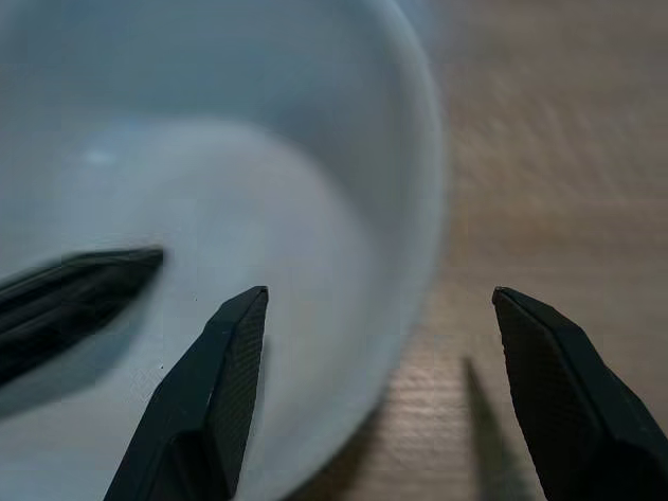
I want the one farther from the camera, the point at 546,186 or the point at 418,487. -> From the camera's viewpoint, the farther of the point at 546,186 and the point at 418,487 is the point at 546,186.
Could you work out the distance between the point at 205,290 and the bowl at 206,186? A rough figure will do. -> Going straight from the point at 205,290 to the bowl at 206,186 covers 3 cm.
